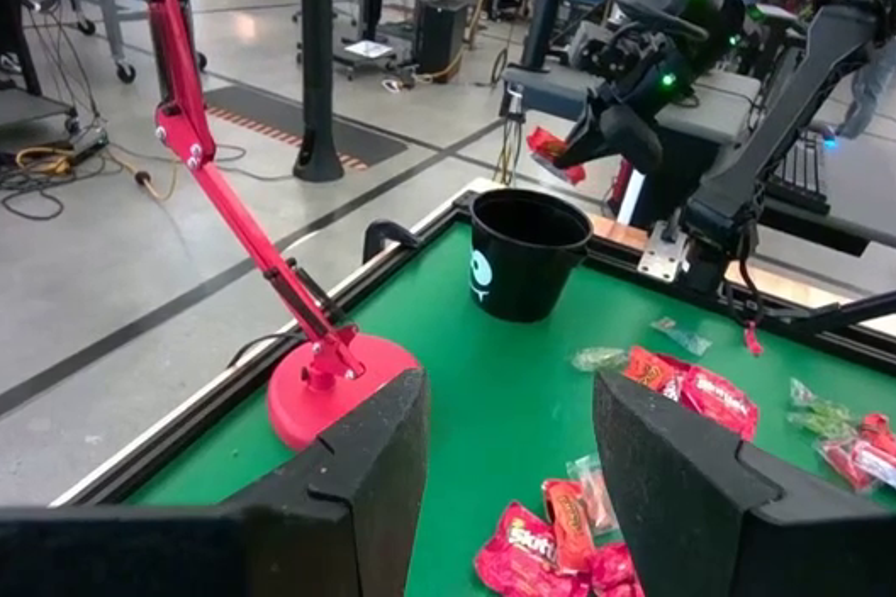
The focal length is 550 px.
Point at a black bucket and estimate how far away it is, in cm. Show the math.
Location: (535, 223)
Edges: (528, 321), (532, 192)
Span in the image = sqrt((532 - 528)**2 + (321 - 192)**2) = 129 px
Physical span ~ 16.8 cm
Depth = focal length * physical span / span in the image = 550 * 16.8 / 129 = 71.6 cm
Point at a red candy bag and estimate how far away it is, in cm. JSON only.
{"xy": [565, 509], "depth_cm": 43.9}
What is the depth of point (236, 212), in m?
0.45
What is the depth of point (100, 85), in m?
3.33
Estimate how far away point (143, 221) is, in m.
2.27
